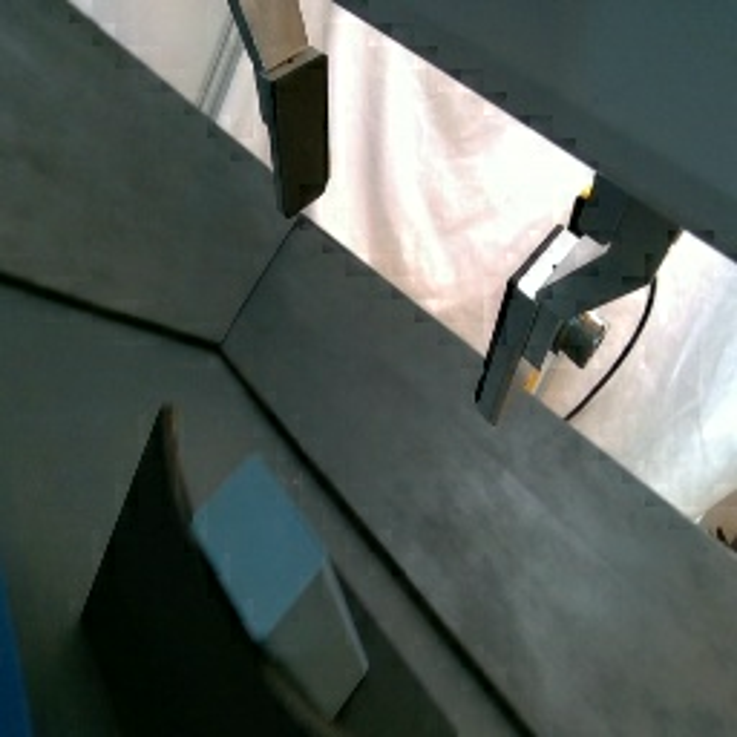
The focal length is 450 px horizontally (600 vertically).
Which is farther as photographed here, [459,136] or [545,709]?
[459,136]

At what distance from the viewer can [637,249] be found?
0.087 metres

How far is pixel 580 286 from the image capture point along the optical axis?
0.098 meters

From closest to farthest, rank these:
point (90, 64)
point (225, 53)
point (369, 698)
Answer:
point (369, 698), point (90, 64), point (225, 53)

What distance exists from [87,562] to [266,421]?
0.812 ft

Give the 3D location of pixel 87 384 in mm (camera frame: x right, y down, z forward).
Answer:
(-184, 6, 302)

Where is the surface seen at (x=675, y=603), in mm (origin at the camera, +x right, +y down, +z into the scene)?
(232, 128, 328)

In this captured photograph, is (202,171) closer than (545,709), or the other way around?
(545,709)

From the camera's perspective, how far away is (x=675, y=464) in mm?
411

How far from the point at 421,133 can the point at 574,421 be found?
38.2 cm

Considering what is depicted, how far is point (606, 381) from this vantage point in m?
0.489

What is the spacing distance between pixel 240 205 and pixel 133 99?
14.1 cm

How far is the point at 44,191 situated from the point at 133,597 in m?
0.314

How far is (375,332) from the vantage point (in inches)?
19.58

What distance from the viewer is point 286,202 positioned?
147 mm

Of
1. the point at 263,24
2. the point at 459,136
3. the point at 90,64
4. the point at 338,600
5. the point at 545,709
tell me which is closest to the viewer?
the point at 263,24

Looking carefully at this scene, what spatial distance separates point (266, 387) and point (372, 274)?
178mm

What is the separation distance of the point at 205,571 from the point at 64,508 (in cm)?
11.6

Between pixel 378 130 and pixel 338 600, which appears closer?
pixel 338 600

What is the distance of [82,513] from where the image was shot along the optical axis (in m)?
0.217

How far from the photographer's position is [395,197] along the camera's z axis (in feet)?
2.210

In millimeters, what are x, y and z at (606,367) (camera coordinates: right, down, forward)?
(275, -4, 500)

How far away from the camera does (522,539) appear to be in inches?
14.12
